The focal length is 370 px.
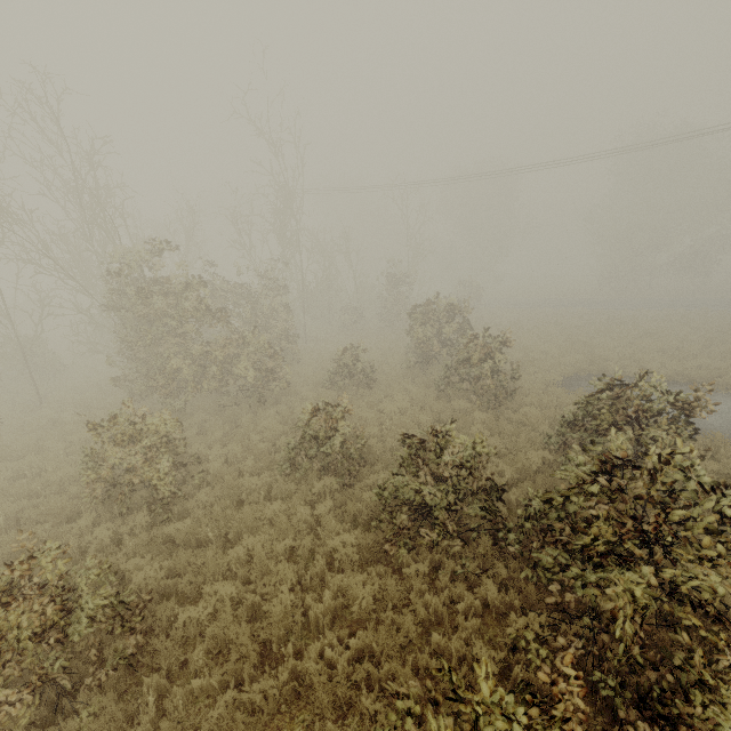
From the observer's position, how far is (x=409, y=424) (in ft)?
38.3

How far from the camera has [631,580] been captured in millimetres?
3924

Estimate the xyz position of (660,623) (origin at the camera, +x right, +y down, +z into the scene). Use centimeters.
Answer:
(424, 370, 525)

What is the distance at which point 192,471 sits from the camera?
9.81 meters

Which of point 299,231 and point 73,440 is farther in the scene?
point 299,231

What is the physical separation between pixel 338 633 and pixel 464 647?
1847 mm

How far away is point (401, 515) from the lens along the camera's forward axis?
628 centimetres

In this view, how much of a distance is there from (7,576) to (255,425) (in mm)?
7929

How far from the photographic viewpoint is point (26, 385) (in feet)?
60.1

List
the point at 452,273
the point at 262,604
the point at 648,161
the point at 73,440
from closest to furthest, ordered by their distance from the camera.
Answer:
the point at 262,604, the point at 73,440, the point at 648,161, the point at 452,273

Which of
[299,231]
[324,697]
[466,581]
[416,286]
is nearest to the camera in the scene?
[324,697]

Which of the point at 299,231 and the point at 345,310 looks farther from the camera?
the point at 345,310

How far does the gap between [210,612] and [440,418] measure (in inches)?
345

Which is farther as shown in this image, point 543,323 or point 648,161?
point 648,161

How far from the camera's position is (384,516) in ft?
24.0

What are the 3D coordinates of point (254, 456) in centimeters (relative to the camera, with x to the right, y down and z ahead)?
(-325, 265, 1067)

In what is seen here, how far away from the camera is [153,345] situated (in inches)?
534

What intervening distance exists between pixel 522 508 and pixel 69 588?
8.18 meters

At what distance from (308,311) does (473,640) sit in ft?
86.6

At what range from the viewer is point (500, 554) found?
7055mm
